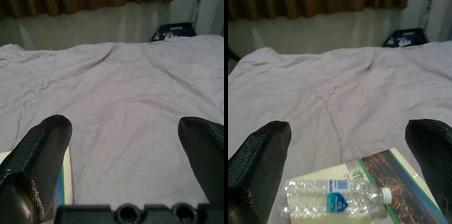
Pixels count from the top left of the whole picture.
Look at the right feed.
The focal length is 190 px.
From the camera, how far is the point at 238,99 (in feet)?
2.153

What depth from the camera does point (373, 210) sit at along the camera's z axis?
0.352m

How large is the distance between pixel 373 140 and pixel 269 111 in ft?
1.113

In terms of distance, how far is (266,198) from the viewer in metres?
0.070

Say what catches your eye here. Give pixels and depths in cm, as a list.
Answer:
- bottle (336,202): 31.9 cm

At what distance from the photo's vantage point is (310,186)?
382 millimetres

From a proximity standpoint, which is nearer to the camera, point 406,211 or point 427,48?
point 406,211

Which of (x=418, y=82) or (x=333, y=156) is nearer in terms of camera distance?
(x=333, y=156)

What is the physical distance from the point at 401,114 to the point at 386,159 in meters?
0.191

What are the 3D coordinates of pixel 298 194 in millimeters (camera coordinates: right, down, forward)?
(-83, 163, 368)

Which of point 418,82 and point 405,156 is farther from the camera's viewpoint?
point 418,82

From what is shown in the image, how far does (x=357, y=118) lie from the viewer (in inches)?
22.46

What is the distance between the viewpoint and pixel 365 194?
0.368 metres

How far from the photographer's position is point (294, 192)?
37.2 centimetres

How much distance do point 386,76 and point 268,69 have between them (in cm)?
52.6

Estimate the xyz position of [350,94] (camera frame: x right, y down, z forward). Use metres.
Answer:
(0.039, -0.061, 0.678)

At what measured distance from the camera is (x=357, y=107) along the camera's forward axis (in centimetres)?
61.6
